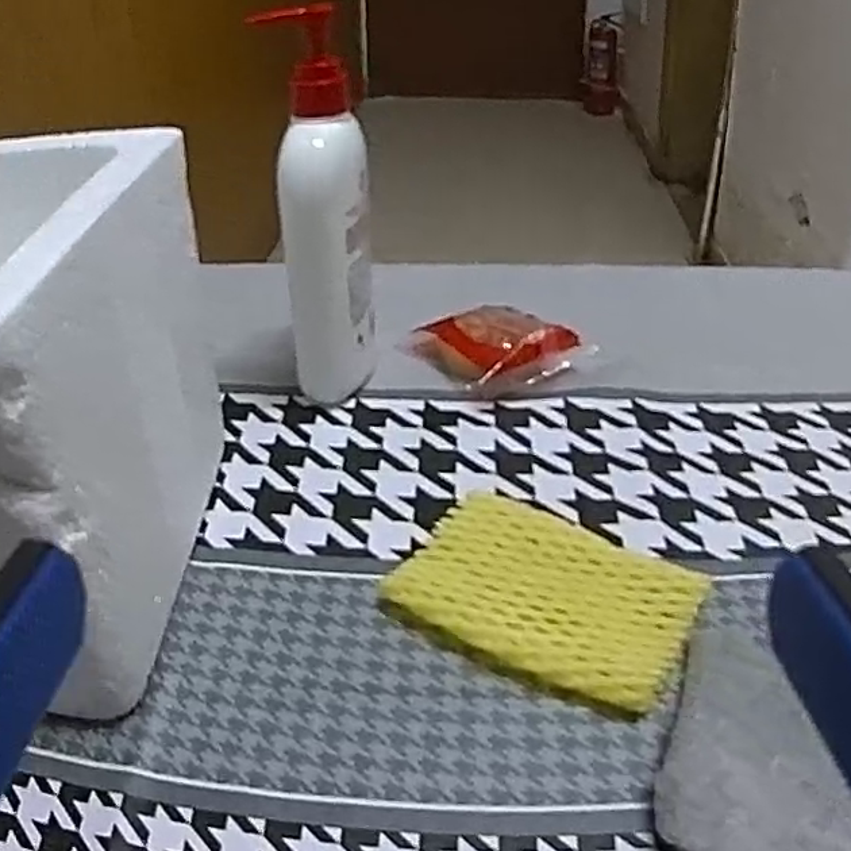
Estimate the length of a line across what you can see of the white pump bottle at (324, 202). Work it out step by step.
Real size ≈ 4.3 cm
Opposite edges: (279, 209), (368, 197)
Apparent size = sqrt((368 - 279)^2 + (209 - 197)^2) = 90 px
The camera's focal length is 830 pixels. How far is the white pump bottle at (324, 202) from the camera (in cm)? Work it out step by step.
Depth = focal length * real size / apparent size = 830 * 4.3 / 90 = 39.7 cm
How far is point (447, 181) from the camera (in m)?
2.902
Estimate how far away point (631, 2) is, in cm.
325.8
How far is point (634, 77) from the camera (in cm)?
327.0
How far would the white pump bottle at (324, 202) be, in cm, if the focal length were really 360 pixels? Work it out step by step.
Depth = focal length * real size / apparent size = 360 * 4.3 / 90 = 17.2 cm
